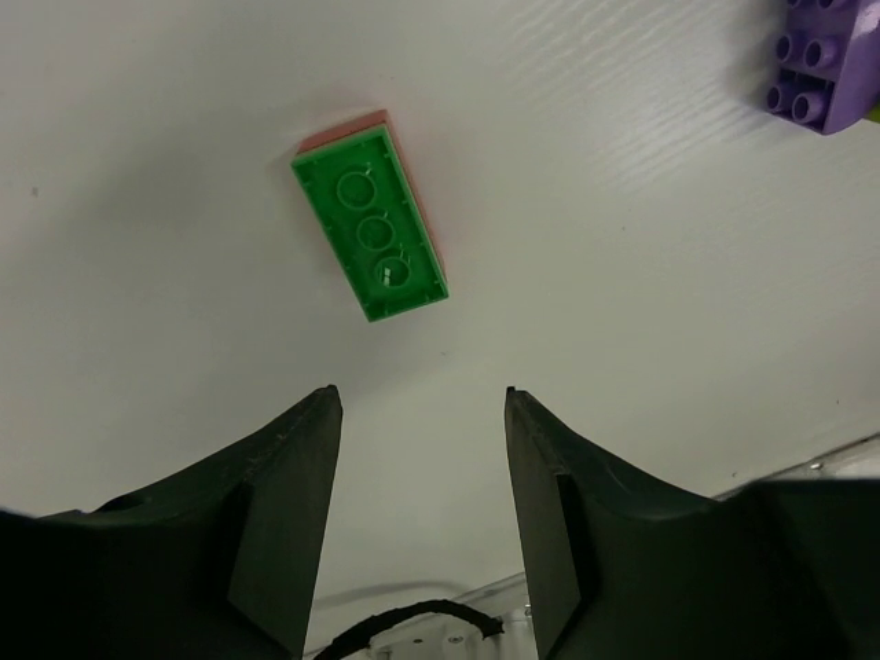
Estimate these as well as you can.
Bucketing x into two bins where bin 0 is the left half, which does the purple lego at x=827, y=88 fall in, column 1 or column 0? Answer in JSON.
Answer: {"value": "column 1"}
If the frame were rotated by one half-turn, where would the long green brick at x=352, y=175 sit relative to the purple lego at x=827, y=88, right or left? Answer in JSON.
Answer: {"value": "right"}
